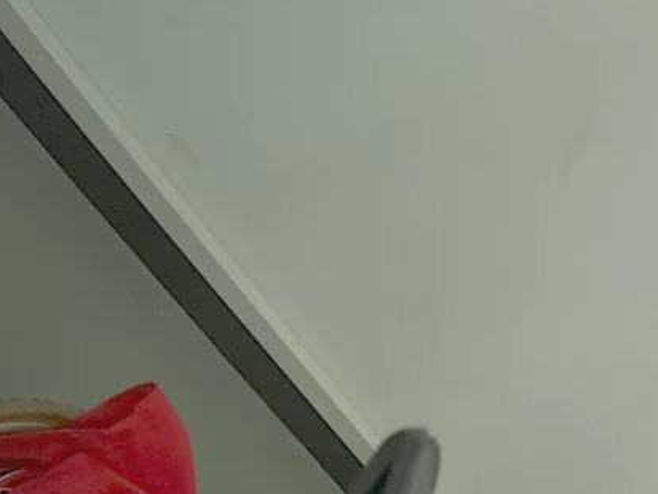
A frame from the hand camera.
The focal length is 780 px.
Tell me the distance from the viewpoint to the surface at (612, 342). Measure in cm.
It's roughly 60.5 centimetres from the lens.
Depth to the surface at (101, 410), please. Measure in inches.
Somewhere near 17.2 inches.
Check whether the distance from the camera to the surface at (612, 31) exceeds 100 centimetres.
nope
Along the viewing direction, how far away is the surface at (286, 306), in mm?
Looks like 706 millimetres.
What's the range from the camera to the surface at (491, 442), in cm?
Depth: 69.6 centimetres.
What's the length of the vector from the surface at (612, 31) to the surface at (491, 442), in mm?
Roughly 371 millimetres in a straight line.
